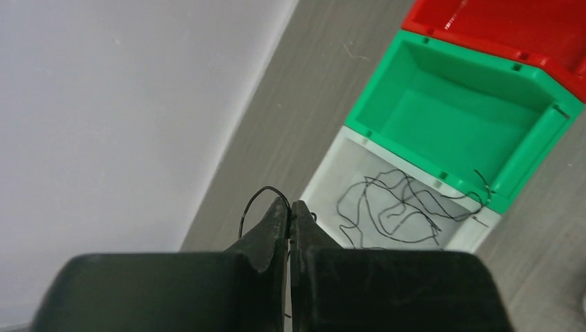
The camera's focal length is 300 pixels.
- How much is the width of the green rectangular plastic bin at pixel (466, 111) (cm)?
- roughly 12.0 cm
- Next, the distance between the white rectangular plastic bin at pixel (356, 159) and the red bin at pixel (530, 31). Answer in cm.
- roughly 23.3 cm
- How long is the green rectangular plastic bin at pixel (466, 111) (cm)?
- roughly 18.2 cm
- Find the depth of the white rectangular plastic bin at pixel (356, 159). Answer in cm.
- roughly 39.6 cm
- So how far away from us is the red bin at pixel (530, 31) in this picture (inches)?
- roughly 12.6 in
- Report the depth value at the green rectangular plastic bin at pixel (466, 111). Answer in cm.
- roughly 34.6 cm
